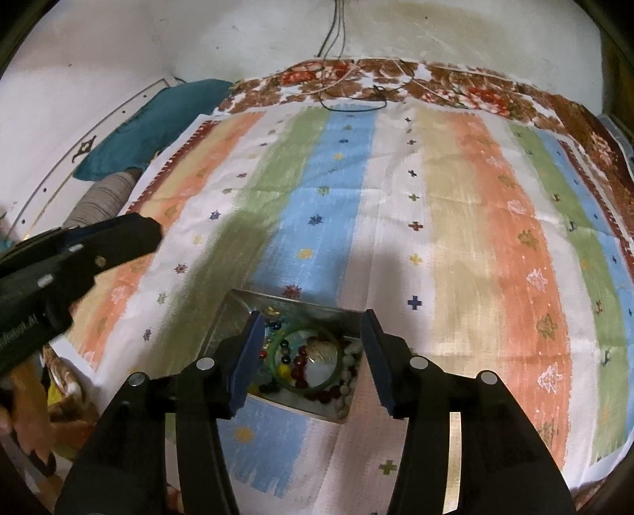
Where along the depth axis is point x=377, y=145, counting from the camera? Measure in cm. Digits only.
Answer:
43.8
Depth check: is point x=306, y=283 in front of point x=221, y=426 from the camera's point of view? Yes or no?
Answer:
no
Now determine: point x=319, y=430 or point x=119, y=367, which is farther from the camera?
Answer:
point x=119, y=367
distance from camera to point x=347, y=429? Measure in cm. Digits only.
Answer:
18.5
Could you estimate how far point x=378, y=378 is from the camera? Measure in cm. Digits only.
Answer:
8.1
